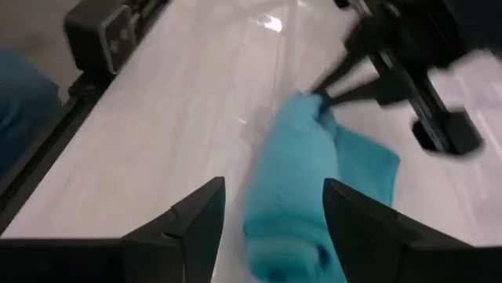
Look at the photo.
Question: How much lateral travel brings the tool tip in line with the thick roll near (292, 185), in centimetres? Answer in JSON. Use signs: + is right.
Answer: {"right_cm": 1.4}

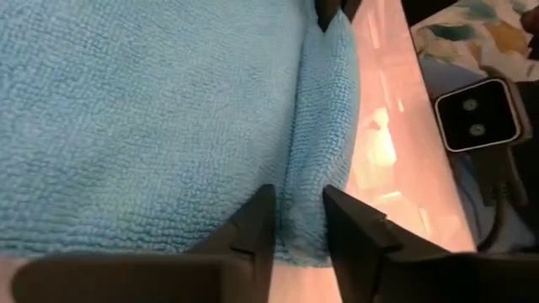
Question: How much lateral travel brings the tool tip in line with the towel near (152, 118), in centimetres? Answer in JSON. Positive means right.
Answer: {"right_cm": -5.2}

